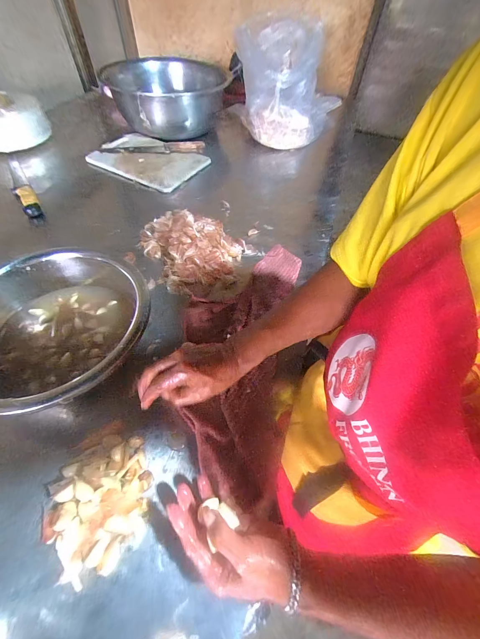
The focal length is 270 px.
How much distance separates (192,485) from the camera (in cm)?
36.8

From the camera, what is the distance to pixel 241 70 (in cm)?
105.9

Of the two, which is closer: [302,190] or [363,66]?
[302,190]

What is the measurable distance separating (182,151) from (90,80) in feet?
2.582

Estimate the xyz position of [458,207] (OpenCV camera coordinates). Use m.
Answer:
(0.151, -0.077, 0.185)

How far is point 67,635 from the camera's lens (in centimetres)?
28.3

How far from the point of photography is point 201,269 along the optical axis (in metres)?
0.585

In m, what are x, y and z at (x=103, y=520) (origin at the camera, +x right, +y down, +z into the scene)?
(-0.164, 0.241, 0.320)

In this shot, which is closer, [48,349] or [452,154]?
[452,154]

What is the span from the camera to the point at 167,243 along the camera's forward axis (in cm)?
63.6

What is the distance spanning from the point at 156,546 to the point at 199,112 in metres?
1.116

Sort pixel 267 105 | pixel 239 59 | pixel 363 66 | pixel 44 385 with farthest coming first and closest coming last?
1. pixel 363 66
2. pixel 239 59
3. pixel 267 105
4. pixel 44 385

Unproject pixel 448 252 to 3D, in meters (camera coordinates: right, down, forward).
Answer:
(0.146, -0.047, 0.187)

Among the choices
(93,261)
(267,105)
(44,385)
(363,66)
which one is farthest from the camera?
(363,66)

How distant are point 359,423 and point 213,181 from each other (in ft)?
2.680

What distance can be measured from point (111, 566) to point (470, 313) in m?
0.441

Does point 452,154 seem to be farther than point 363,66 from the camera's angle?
No

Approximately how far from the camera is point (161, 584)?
310 mm

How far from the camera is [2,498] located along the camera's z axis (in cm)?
35.1

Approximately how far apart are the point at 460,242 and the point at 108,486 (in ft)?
1.442

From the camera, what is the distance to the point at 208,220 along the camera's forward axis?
2.154ft

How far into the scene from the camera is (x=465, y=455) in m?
0.186

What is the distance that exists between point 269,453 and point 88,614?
0.264m
